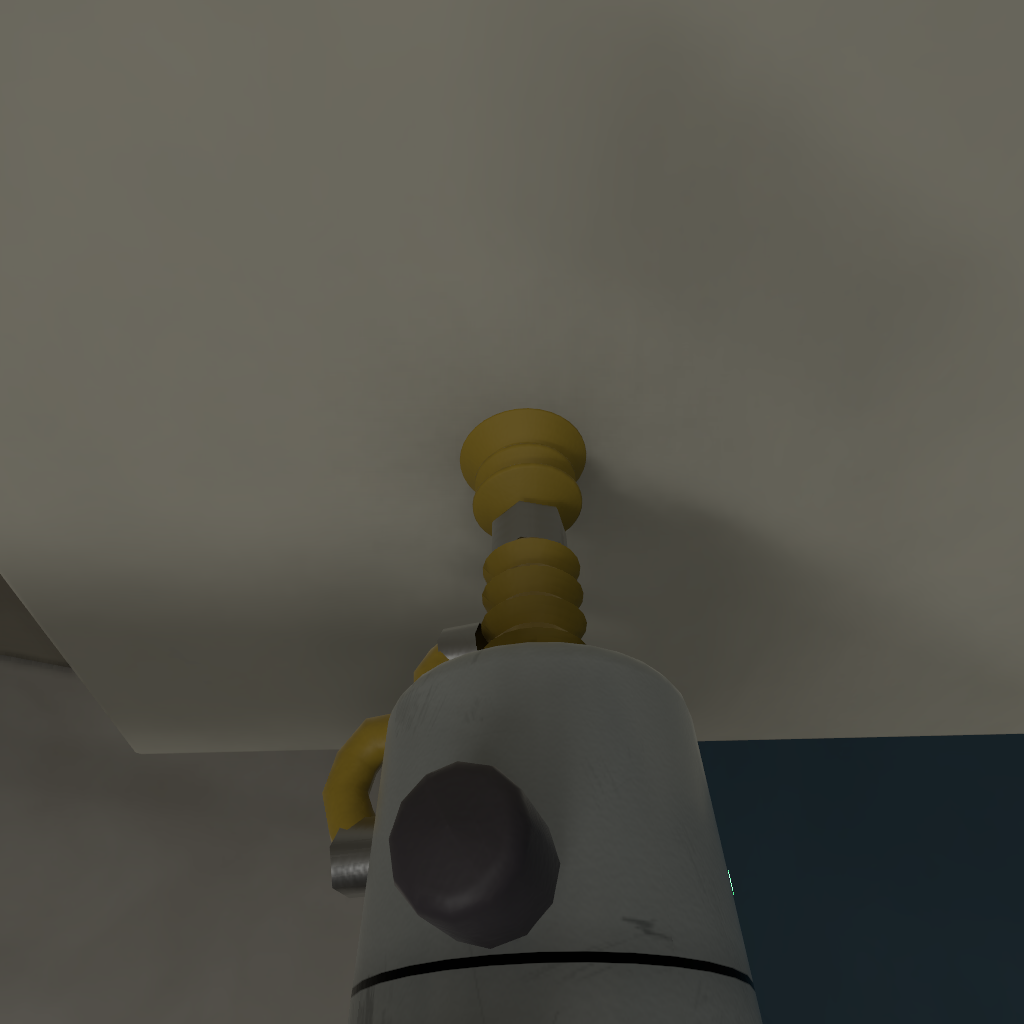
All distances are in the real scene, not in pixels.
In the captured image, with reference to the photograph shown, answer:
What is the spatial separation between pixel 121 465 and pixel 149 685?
0.082 metres

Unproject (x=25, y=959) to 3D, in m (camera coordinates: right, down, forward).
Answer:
(-1.286, 1.183, 1.675)

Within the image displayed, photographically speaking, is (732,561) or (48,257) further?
(732,561)

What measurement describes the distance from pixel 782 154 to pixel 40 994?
239.3cm

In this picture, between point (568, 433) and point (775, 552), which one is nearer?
point (568, 433)

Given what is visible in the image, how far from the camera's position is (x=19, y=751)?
196.2 centimetres

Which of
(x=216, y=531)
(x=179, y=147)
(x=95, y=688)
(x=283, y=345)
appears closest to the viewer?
(x=179, y=147)

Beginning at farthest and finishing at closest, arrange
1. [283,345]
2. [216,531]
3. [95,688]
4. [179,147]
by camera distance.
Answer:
[95,688], [216,531], [283,345], [179,147]

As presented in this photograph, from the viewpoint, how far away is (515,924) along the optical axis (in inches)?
1.94

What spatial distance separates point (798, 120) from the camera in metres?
0.086

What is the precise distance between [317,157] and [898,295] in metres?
0.093

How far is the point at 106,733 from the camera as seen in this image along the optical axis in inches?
82.98

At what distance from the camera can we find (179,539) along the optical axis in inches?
5.31

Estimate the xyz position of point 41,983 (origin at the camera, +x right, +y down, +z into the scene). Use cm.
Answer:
(-123.3, 123.6, 166.1)

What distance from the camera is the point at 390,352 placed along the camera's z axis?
0.350 ft

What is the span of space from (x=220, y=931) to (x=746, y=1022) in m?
2.399

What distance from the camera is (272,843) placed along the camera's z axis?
213.2cm

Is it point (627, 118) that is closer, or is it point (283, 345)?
point (627, 118)

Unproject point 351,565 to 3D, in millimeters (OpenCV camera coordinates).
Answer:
(-36, 12, 144)

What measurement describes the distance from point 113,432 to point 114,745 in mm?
2467

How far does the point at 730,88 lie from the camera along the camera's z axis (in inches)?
3.26

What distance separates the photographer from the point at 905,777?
1.799 ft

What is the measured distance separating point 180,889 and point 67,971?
306 mm
